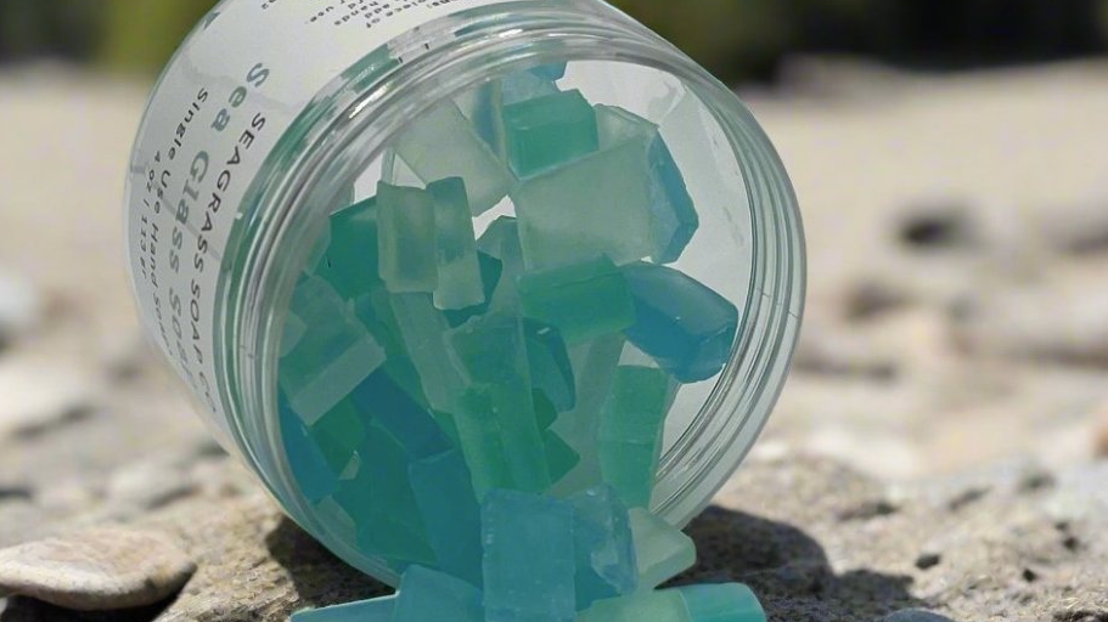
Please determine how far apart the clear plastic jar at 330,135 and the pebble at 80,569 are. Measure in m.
0.065 m

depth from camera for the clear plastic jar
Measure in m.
0.247 m

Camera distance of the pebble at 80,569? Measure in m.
0.272 m

